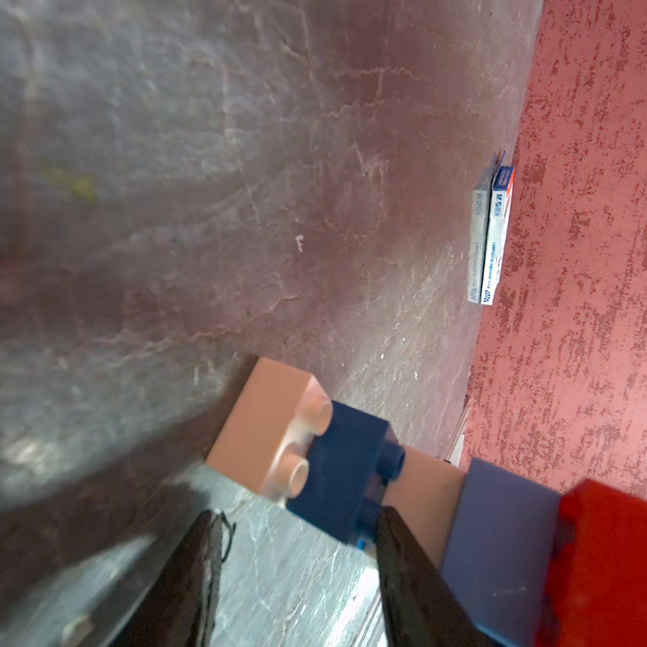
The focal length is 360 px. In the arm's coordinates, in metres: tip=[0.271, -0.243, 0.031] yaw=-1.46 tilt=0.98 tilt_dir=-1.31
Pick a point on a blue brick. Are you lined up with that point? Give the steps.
Blue brick: pixel (356, 456)
Spot straight below the gripper: (297, 527)
Gap right in the image ≈ 0.016 m
Gap up in the image ≈ 0.014 m
Image right, in the arm's axes = (cos(yaw), sin(yaw)) = (cos(-1.46), sin(-1.46)) = (0.111, -0.994)
Image up, in the arm's axes = (-sin(yaw), cos(yaw)) = (0.994, 0.111)
Move = gap right × image right + gap up × image up = 0.016 × (0.111, -0.994) + 0.014 × (0.994, 0.111) = (0.016, -0.014) m
Target = tip + move = (0.271, -0.243) + (0.016, -0.014) = (0.287, -0.257) m
Distance to move = √(0.016² + (-0.014)²) = 0.021 m
Lined up (within 0.02 m)? 0.021 ≥ 0.02, so no
